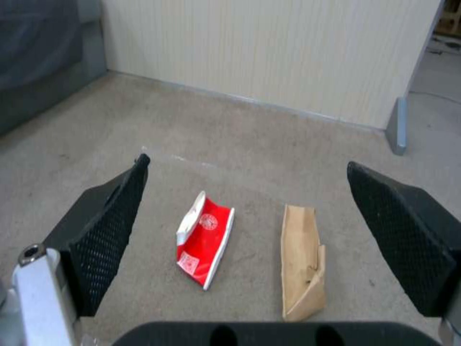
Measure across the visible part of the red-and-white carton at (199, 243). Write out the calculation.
Actual size: about 14.9 cm
Edges: (186, 273), (217, 204)
Apparent size = sqrt((217 - 186)^2 + (273 - 204)^2) = 76 px
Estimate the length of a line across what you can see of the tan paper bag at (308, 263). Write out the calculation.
Actual size: about 7.9 cm
Edges: (281, 263), (325, 263)
Apparent size = 325 - 281 = 44 px
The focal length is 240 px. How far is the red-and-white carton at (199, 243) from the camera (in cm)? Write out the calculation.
Distance = focal length * actual size / apparent size = 240 * 14.9 / 76 = 47.1 cm
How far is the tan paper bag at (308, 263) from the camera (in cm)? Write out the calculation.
Distance = focal length * actual size / apparent size = 240 * 7.9 / 44 = 43.1 cm
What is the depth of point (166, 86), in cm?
103.3
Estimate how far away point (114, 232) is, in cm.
9.0
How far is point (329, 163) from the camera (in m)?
0.755
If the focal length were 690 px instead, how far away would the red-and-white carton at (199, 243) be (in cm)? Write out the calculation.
Distance = focal length * actual size / apparent size = 690 * 14.9 / 76 = 135.3 cm
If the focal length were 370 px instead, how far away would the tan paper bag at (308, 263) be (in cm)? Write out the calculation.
Distance = focal length * actual size / apparent size = 370 * 7.9 / 44 = 66.4 cm
